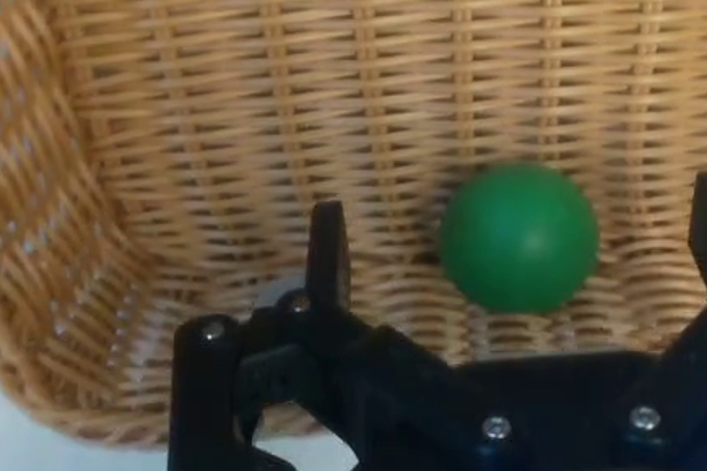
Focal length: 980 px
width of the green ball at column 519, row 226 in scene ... 4.3 cm
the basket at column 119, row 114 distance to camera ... 28.5 cm
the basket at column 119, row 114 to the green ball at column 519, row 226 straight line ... 12.0 cm
